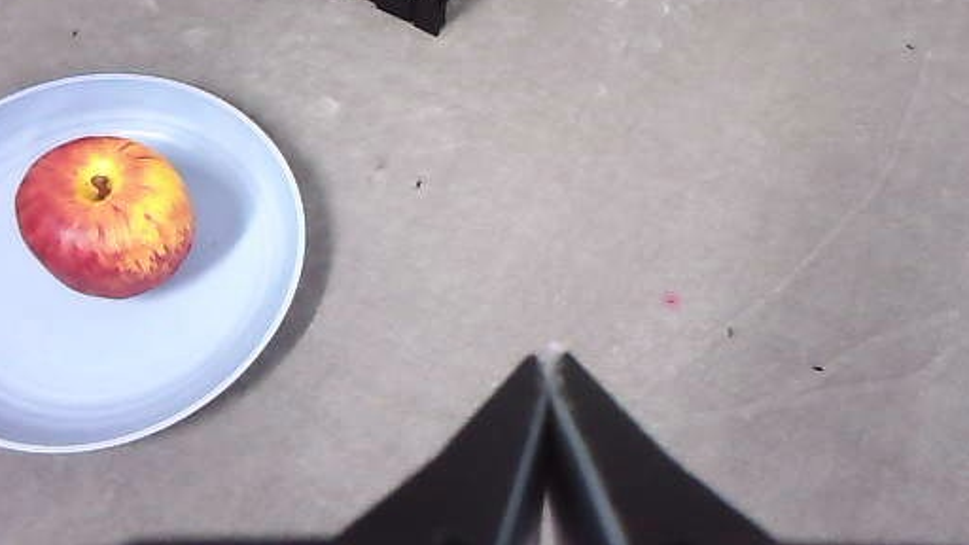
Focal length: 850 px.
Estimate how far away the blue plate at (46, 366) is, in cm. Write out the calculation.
Real size ~ 19.8 cm
Edge pixels: (119, 74), (119, 445)
Size in pixels = 445 - 74 = 371 px
Distance = focal length * real size / size in pixels = 850 * 19.8 / 371 = 45.4 cm
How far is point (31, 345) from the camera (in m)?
0.423
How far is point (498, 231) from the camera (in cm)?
49.0
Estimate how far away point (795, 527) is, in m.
0.448
